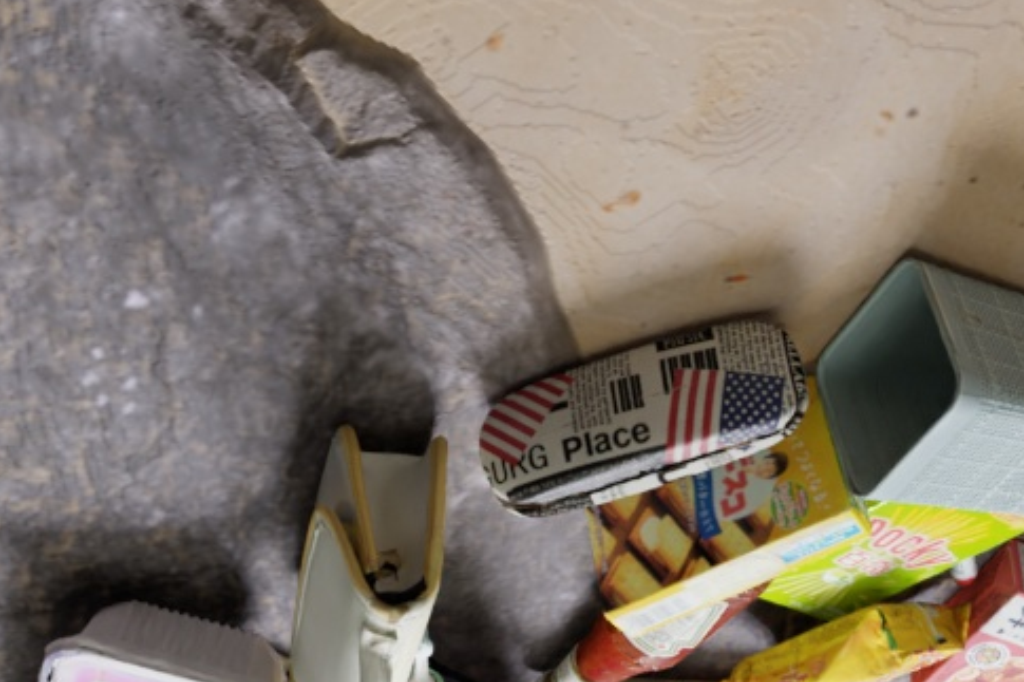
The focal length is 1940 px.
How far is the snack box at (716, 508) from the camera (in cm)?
98.0
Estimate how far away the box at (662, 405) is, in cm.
93.6
